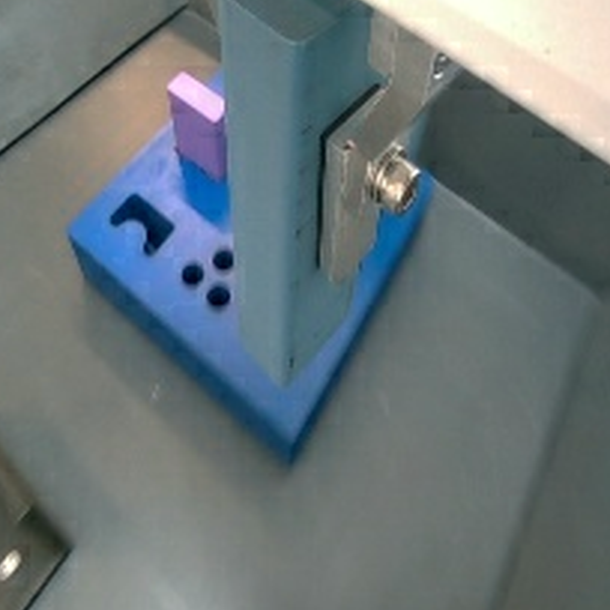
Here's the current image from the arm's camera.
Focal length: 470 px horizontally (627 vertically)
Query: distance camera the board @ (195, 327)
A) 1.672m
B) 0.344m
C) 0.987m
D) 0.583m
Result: B
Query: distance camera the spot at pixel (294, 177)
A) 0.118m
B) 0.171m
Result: A
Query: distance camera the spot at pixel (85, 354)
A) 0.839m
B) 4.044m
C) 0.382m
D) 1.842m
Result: C
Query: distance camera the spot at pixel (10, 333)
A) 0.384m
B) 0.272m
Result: A
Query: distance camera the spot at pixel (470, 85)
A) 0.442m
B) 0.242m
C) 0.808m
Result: A
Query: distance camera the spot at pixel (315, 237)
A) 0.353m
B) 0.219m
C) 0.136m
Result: C
